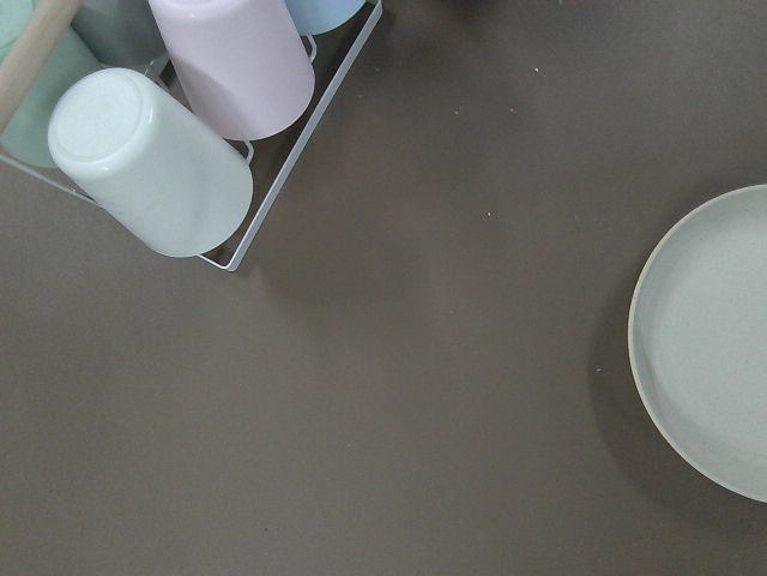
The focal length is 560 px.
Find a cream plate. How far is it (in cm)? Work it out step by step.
Pixel: (707, 348)
Endpoints: (697, 207), (697, 471)
Size in the image = 471 − 207 = 264 px
Physical size ≈ 16.2 cm
Distance = focal length × physical size ÷ size in the image = 560 × 16.2 ÷ 264 = 34.4 cm
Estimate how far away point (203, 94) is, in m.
0.29
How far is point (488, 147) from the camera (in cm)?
39.7
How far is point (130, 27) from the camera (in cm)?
30.8
